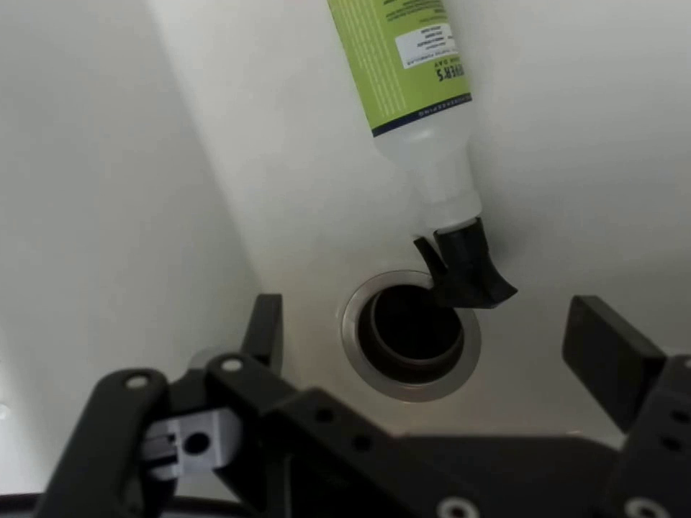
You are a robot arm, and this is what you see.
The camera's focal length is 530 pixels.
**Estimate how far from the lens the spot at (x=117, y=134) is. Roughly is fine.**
0.34m.

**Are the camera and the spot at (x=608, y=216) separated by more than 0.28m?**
Yep.

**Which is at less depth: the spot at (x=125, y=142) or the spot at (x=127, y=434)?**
The spot at (x=127, y=434).

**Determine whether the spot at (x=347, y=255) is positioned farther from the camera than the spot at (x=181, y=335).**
Yep.

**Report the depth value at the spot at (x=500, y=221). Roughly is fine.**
0.39m.

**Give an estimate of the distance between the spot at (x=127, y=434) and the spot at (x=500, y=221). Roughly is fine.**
0.34m.

